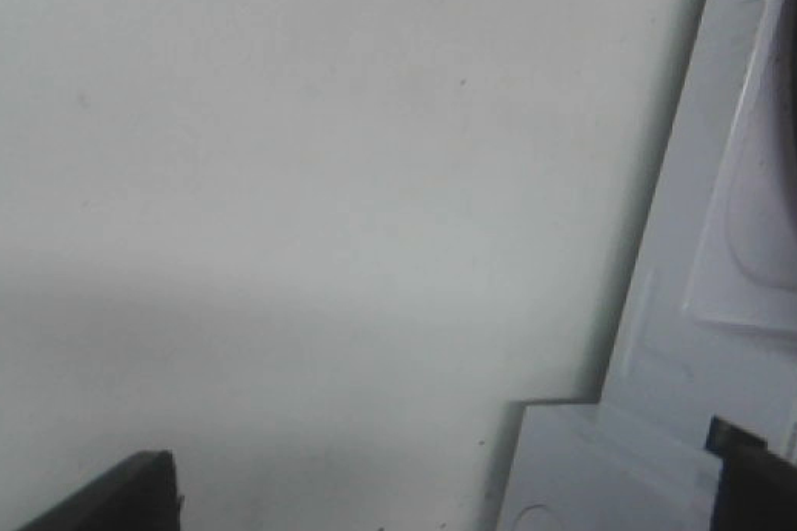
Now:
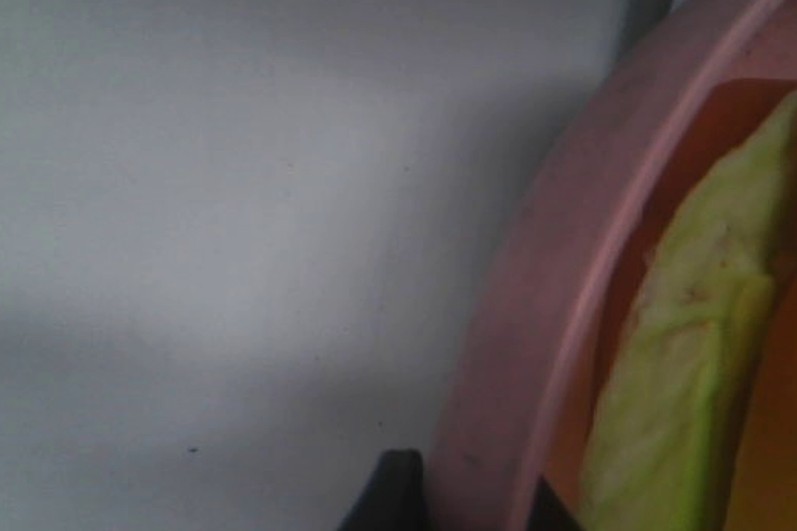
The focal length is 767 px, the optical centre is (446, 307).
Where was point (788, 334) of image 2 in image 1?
out of view
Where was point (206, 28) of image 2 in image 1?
out of view
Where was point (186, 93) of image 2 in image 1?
out of view
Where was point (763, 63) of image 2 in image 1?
out of view
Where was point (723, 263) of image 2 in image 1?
out of view
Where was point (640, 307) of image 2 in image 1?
out of view
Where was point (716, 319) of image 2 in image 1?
out of view
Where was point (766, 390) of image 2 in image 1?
out of view
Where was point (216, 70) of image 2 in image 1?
out of view
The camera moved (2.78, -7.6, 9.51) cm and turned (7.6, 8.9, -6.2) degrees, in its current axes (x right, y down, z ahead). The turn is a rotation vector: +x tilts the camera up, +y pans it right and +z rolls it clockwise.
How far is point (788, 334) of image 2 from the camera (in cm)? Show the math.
In image 1: out of view, so can't triangulate
Estimated depth ~ 11.0 cm
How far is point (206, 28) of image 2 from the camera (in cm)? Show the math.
In image 1: out of view, so can't triangulate
Estimated depth ~ 16.2 cm
